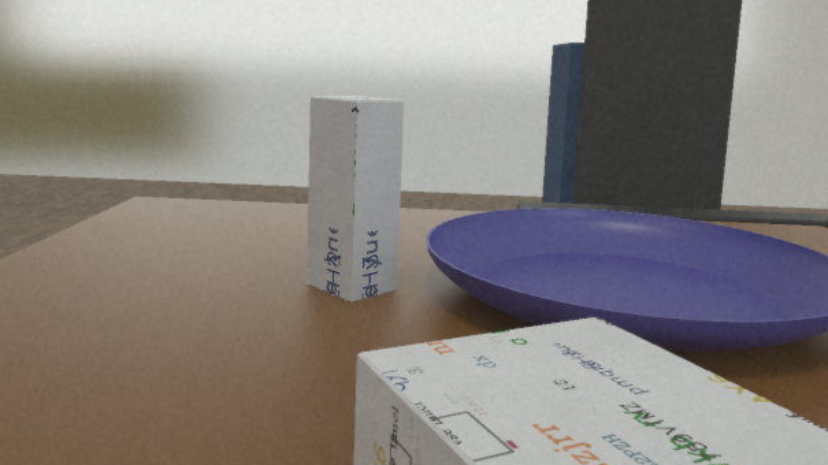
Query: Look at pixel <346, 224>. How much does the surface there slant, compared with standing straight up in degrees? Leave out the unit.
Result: 0
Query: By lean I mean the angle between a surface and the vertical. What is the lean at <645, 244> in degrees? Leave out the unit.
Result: 59
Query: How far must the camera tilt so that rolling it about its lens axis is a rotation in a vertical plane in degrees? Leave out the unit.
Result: 13
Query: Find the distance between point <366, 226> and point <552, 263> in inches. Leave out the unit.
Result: 5
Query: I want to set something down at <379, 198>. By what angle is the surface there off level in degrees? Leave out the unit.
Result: 90
